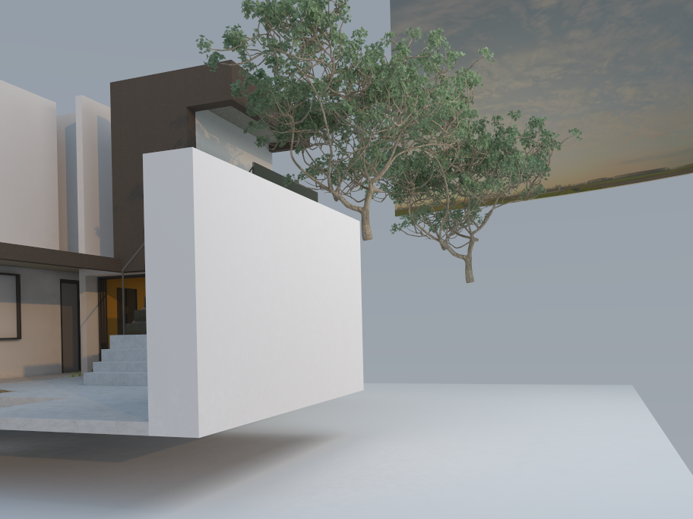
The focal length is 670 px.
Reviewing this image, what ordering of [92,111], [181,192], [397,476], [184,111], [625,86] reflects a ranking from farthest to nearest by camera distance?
[625,86] > [92,111] > [184,111] > [397,476] > [181,192]

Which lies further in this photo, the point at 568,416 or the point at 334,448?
the point at 568,416

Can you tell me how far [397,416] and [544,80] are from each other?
14.6 m

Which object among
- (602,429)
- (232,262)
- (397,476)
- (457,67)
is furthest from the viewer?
(457,67)

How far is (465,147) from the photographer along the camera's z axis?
17.0 m

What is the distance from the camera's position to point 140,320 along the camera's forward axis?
1087cm

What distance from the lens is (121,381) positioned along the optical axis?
9.50 metres

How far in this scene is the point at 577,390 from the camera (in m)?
15.0

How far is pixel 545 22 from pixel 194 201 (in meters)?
19.4

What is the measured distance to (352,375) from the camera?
8810 mm

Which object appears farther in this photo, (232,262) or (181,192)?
(232,262)

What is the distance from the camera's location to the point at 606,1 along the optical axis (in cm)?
2076

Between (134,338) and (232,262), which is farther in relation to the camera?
(134,338)

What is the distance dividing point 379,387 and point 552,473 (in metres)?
10.4

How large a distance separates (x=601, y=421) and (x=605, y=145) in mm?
12439

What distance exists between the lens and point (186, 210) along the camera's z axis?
5498 millimetres

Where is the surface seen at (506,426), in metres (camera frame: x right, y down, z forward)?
(2.38, 2.47, 9.82)

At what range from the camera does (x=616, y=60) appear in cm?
2041

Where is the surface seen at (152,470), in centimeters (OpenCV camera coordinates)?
(-212, 230, 711)

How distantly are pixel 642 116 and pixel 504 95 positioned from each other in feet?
14.9

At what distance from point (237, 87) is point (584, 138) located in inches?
504

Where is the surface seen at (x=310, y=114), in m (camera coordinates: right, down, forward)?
(-0.63, -2.53, 12.04)

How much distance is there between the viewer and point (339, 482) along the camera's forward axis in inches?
249
